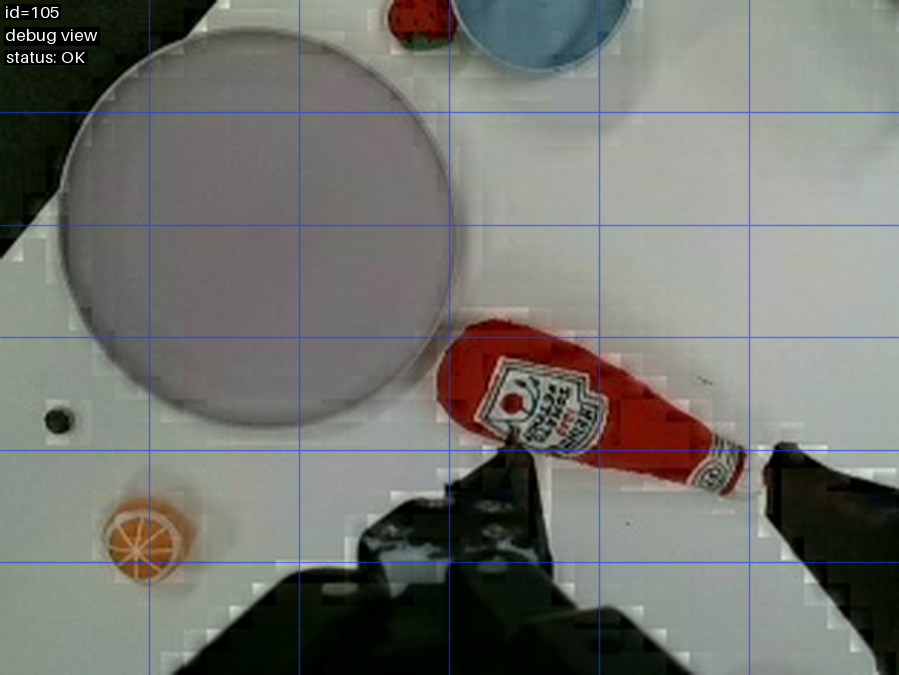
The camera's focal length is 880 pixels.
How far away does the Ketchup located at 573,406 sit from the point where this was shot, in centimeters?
~53.1 cm
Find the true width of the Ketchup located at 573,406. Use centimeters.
~6.4 cm
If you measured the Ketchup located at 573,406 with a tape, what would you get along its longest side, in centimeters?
~20.0 cm
